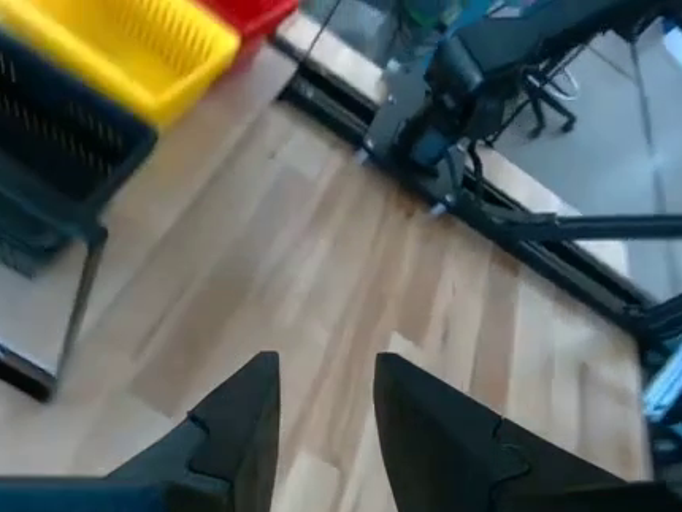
Left/right offset of the yellow basket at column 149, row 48 with respect to the end effector in m? Positive means right.
-0.119
How big a vertical shift, in the gripper's own frame, aims the gripper at the yellow basket in m? Use signs: + is down.
-0.095
How far in front of the tool tip does the yellow basket sit along the tool axis, ignoring sideways offset in m?
0.338
